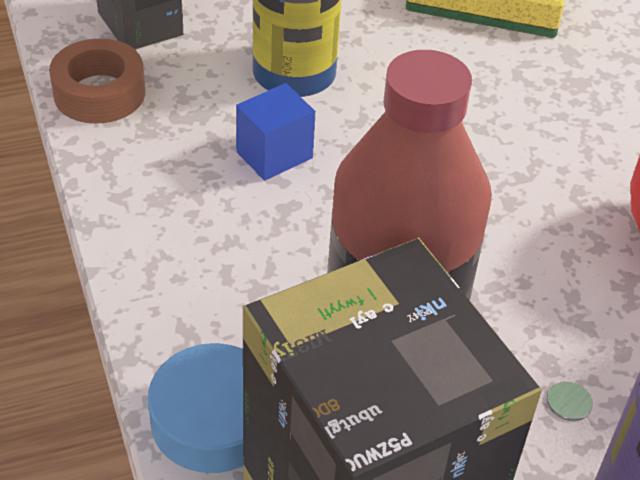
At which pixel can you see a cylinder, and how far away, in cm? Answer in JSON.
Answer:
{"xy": [199, 408], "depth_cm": 49.5}

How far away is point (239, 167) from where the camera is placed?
0.63 meters

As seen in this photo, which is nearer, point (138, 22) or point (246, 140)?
point (246, 140)

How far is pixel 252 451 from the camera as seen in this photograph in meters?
0.45

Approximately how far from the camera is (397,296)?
1.311ft

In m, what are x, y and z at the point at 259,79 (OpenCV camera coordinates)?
(-0.035, -0.093, 0.671)

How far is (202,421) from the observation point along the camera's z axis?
19.31 inches

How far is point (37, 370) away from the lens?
1.47 meters

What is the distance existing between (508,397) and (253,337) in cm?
8.8

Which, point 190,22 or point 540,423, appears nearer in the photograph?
point 540,423

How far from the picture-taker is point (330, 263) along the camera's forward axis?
0.47 metres

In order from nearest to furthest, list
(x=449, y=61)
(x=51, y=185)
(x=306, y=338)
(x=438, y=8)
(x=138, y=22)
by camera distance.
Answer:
(x=306, y=338), (x=449, y=61), (x=138, y=22), (x=438, y=8), (x=51, y=185)

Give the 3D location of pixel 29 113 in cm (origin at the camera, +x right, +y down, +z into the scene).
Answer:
(-44.9, -19.6, 179.8)

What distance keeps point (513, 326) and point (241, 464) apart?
15.1cm

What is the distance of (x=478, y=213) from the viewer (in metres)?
0.43

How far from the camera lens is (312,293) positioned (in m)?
0.40

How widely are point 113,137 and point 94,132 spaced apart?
0.01 metres

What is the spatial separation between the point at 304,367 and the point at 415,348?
0.04m
